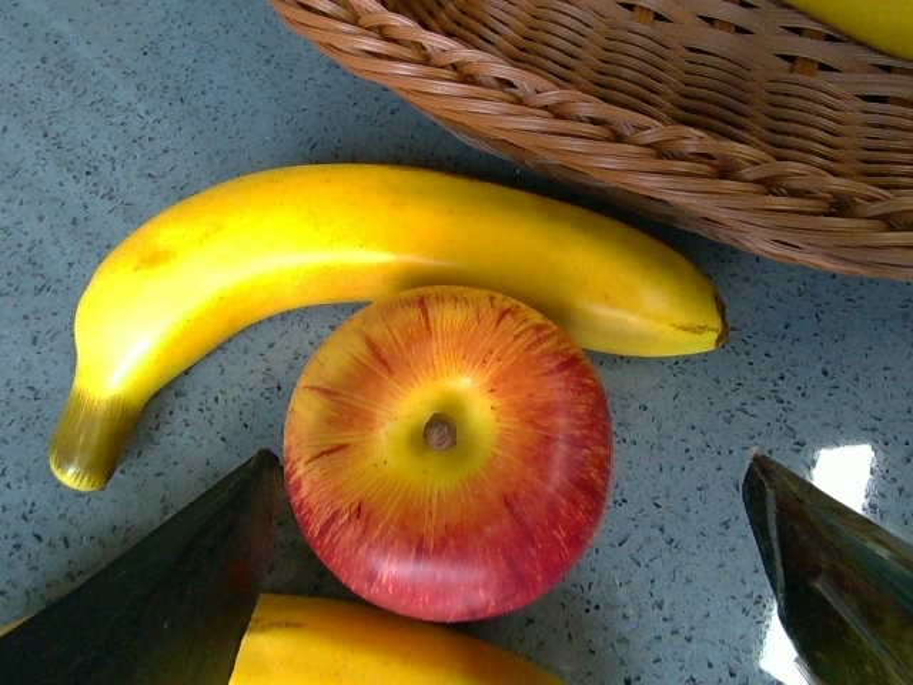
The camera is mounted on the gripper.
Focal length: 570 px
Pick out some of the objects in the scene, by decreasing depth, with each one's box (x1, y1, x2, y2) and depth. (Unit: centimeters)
1. brown wicker basket: [271, 0, 913, 280], 19.2 cm
2. yellow banana: [50, 164, 728, 489], 16.2 cm
3. yellow banana: [230, 595, 562, 685], 12.2 cm
4. red apple: [284, 285, 612, 622], 11.1 cm

